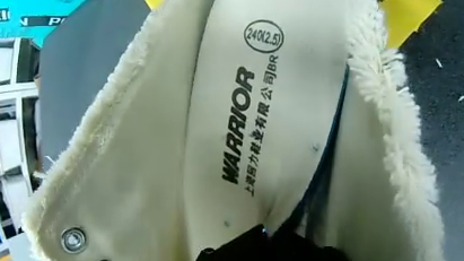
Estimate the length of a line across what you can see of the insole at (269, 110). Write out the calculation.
Real size ≈ 5.7 cm
Edges: (190, 99), (334, 119)
Size in the image = √((334 − 190)² + (119 − 99)²) = 145 px
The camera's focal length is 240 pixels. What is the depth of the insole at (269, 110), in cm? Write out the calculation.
Depth = focal length × real size / size in the image = 240 × 5.7 / 145 = 9.4 cm
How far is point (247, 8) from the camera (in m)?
0.08
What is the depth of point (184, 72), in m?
0.09
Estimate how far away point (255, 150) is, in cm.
9.5
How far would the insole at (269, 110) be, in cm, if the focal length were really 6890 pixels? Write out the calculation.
Depth = focal length × real size / size in the image = 6890 × 5.7 / 145 = 270.8 cm
